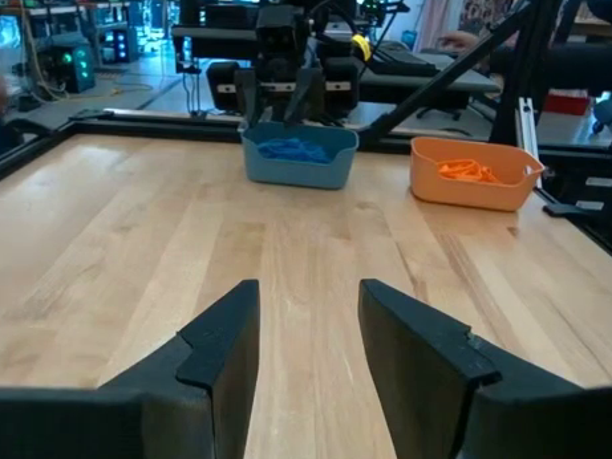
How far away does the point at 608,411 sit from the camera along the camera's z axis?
0.041 meters

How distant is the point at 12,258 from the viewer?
0.375m

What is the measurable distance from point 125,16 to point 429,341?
5301 mm

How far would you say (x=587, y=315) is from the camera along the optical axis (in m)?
0.385

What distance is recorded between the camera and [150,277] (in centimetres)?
37.2

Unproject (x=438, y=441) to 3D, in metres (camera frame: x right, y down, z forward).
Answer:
(0.021, 0.034, 0.070)

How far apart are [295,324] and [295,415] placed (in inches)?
3.35

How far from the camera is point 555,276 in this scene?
0.436 m

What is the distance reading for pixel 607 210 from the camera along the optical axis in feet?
2.563

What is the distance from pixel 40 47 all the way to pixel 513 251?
4.698 meters

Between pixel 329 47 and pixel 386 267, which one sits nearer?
pixel 386 267

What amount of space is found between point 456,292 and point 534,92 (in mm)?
471

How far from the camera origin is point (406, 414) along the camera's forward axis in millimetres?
81

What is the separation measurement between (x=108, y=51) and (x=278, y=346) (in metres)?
5.083

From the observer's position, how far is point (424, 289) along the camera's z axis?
397 mm

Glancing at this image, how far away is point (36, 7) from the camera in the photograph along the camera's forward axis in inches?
147.69

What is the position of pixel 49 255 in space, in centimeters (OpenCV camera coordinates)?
(-24.2, 2.5, 38.6)

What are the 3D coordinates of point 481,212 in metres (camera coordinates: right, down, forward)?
(0.218, -0.021, 0.557)

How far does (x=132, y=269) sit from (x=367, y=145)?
481mm

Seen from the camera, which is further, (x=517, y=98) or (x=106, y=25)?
(x=106, y=25)

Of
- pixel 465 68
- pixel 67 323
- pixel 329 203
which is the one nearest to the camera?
pixel 67 323

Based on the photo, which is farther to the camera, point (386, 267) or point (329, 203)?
point (329, 203)

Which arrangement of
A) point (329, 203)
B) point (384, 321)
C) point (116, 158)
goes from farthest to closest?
1. point (116, 158)
2. point (329, 203)
3. point (384, 321)
